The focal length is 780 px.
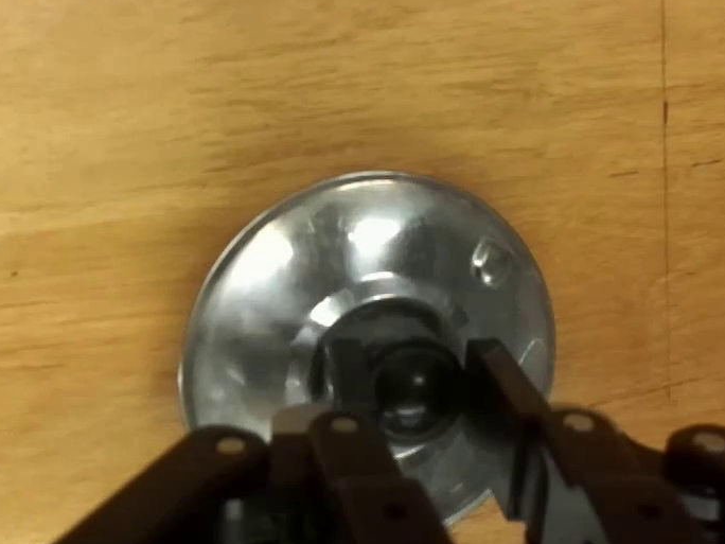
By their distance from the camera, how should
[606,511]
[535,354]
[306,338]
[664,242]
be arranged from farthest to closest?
[664,242], [535,354], [306,338], [606,511]

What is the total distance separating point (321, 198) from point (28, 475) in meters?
0.11

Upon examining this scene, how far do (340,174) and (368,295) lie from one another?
0.04 meters

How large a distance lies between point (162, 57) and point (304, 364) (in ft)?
0.27

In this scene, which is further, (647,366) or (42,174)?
(647,366)

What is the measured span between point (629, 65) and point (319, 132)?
0.09 meters

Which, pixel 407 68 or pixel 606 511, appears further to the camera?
pixel 407 68

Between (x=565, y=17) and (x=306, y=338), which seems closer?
(x=306, y=338)

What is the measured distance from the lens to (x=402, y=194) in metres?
0.19

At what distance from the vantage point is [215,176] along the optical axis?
196mm

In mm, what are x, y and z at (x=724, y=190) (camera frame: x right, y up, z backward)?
(101, 23, -231)

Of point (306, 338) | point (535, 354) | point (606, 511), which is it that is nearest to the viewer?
point (606, 511)

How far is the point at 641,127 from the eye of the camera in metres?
0.22

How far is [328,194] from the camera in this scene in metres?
0.18

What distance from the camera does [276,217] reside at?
0.594 ft

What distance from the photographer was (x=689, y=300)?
0.23m

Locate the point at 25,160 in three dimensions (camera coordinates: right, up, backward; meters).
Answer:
(-0.082, 0.027, -0.185)

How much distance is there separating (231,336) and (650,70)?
13.3 centimetres

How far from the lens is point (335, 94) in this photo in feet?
0.66

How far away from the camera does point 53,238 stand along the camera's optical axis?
18.9cm

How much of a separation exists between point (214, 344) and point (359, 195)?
49 millimetres

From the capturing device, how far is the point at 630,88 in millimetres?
219

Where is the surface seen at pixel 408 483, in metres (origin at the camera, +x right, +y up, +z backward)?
(0.006, -0.028, -0.103)
